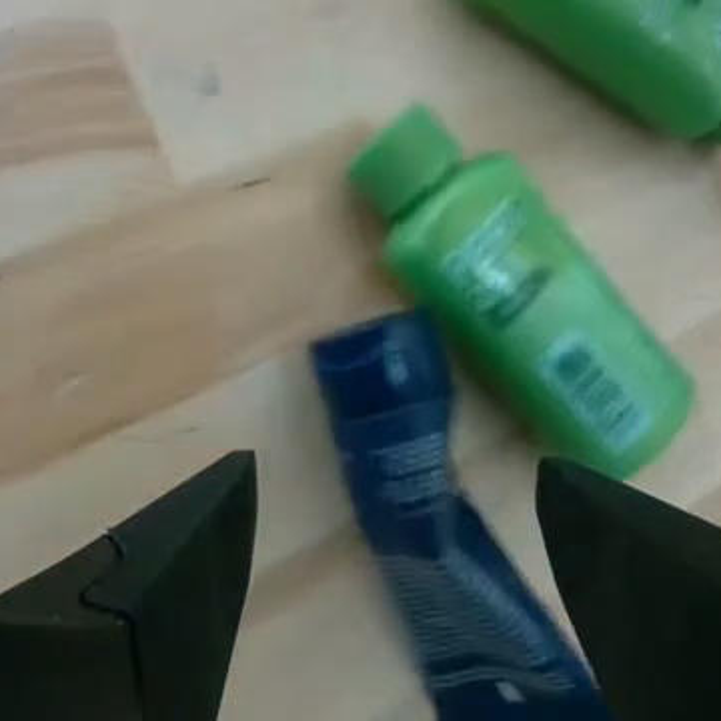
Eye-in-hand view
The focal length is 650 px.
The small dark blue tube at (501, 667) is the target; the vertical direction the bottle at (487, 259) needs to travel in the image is down.
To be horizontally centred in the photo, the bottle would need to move left.
